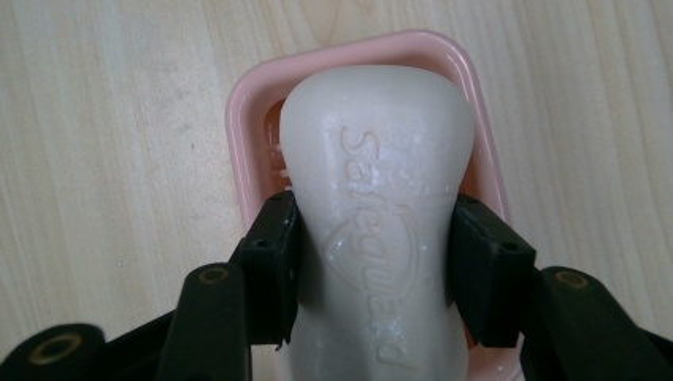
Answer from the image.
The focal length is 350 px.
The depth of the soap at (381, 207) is 0.07 metres.
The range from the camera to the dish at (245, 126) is 0.11 metres.
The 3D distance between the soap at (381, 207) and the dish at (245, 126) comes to 0.06 metres.
